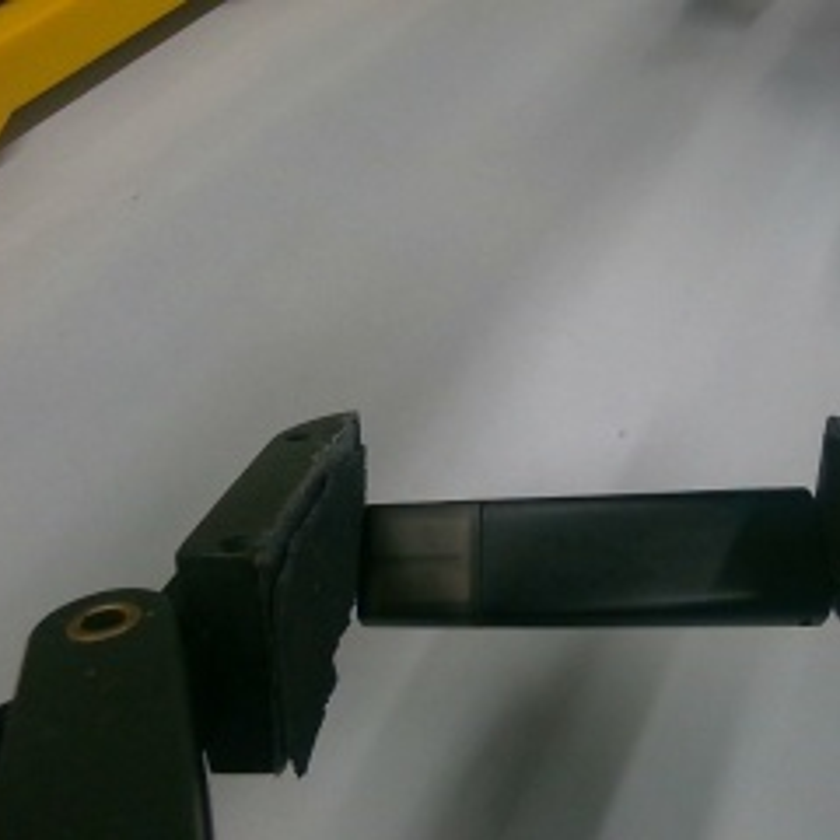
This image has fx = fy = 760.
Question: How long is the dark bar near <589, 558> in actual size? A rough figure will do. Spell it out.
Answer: five centimetres

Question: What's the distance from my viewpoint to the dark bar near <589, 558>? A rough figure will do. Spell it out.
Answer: nine centimetres

